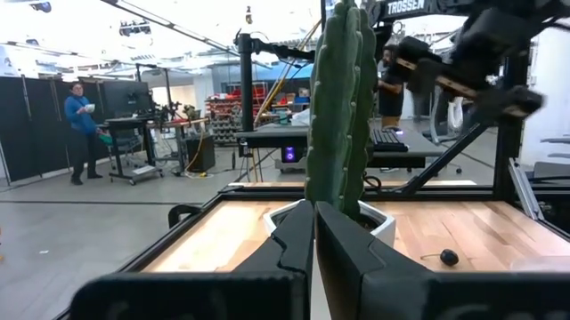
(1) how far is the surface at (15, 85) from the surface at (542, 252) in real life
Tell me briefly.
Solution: That's roughly 601.2 centimetres.
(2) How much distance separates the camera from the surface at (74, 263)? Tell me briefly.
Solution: Looks like 234.6 centimetres.
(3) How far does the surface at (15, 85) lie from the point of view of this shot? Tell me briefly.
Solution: Roughly 425.7 centimetres.
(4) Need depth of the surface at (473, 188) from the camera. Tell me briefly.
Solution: Around 81.0 centimetres.
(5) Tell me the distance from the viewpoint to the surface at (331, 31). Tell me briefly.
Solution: Roughly 26.9 centimetres from the viewpoint.
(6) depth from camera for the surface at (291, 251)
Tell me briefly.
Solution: 6.7 centimetres, roughly.
